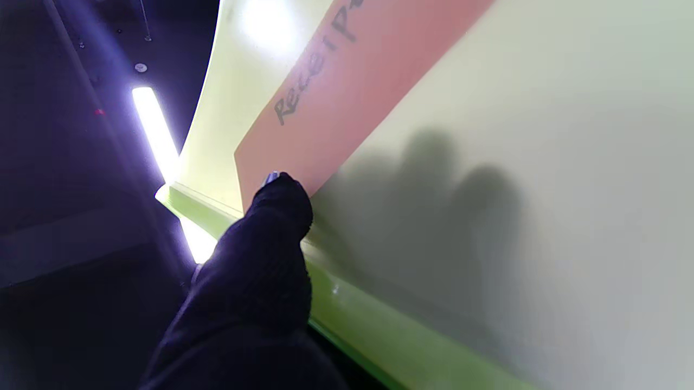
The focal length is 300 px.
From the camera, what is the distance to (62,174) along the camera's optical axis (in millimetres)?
1857

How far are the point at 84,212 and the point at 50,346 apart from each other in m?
0.78

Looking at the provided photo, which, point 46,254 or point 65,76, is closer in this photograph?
point 46,254

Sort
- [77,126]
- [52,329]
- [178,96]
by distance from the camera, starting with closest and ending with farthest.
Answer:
[52,329] → [77,126] → [178,96]

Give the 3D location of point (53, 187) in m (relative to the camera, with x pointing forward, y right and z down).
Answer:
(1.814, -1.785, -0.122)

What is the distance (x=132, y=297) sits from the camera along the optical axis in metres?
1.84

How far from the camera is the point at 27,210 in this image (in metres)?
1.73

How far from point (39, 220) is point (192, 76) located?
1733mm

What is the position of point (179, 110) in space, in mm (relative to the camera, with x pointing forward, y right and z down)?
(2625, -1432, -859)

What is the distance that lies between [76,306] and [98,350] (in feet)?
0.94

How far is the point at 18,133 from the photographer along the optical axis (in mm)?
1815

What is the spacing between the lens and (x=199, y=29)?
2.98 meters

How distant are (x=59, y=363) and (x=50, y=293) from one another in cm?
39.0

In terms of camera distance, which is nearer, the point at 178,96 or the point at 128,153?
the point at 128,153

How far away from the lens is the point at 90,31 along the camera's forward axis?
2381 millimetres

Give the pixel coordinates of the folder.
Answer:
(515, 216)

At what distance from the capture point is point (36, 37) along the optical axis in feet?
6.64

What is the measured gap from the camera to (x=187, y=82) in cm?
274.8
